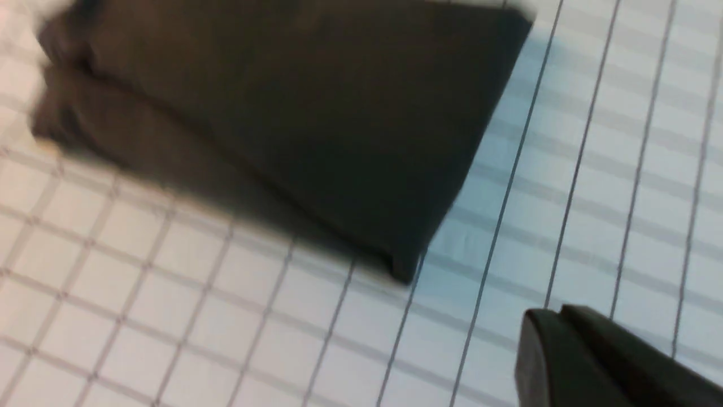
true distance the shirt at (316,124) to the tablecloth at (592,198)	23.6 centimeters.
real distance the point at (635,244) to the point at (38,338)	45.7 centimeters.
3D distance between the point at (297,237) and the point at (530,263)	18.6 centimeters.
